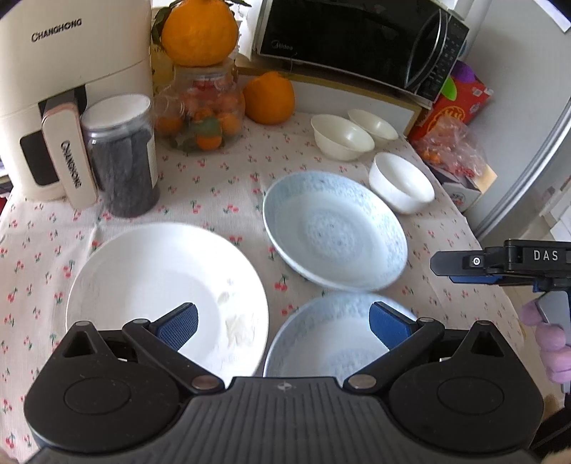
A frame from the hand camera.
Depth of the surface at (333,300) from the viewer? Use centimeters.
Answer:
23.6 cm
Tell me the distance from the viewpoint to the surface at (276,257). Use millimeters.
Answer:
274 mm
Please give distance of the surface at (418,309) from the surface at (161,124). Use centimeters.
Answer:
41.1 cm
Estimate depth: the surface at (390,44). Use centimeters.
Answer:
39.1 cm
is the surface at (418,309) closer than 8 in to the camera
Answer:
no
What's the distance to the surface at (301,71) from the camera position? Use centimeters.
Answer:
47.2 cm
